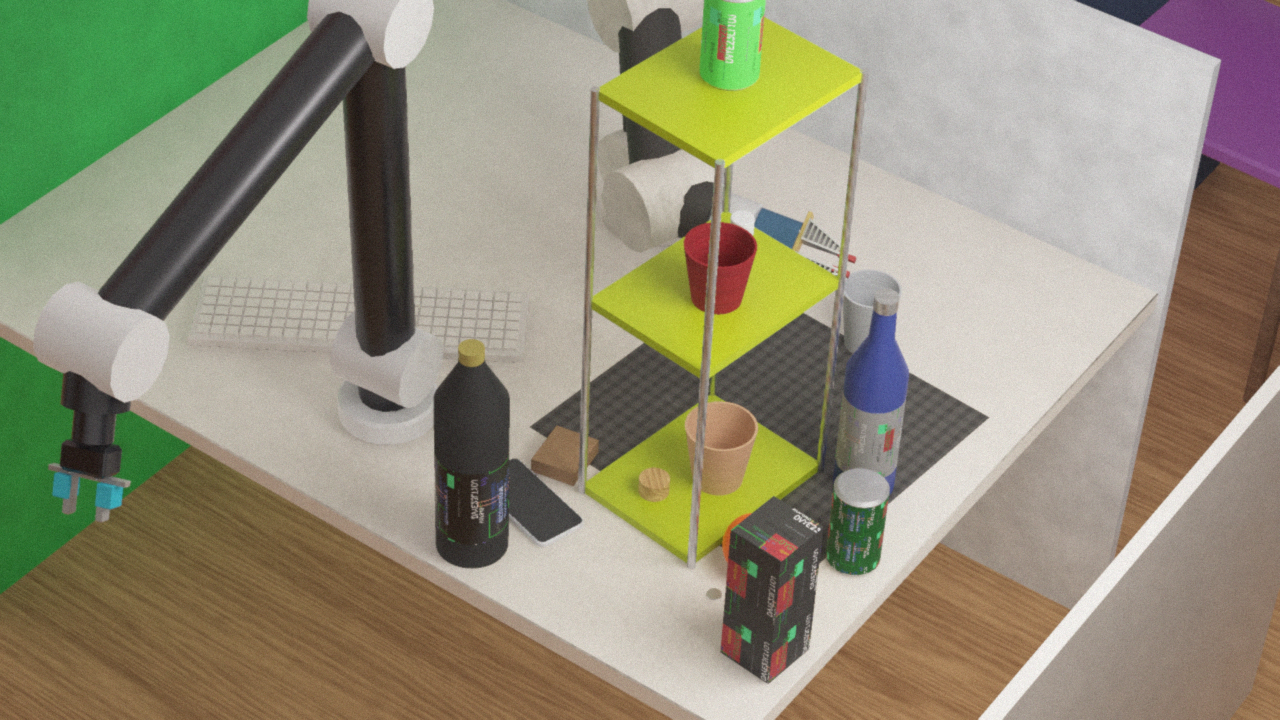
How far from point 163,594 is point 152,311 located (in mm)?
1283

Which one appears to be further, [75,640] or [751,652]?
[75,640]

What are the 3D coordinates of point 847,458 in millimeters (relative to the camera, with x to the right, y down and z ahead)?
(253, 120, 3356)

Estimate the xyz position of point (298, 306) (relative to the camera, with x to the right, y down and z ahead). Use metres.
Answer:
(-0.447, -0.070, 3.607)

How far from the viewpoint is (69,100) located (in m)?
3.749

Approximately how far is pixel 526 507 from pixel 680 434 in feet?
0.760

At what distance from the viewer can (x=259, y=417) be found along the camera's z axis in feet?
11.378

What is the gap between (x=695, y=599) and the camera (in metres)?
3.258

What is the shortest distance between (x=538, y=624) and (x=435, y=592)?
93.4cm

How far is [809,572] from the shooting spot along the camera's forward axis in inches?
122.09

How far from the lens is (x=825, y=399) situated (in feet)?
10.992

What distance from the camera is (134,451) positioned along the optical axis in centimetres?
423.0

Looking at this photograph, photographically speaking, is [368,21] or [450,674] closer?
[368,21]

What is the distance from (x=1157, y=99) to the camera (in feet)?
11.649

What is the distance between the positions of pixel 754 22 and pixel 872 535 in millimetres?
665

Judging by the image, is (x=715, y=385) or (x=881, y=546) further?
(x=715, y=385)

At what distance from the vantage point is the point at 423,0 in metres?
3.059
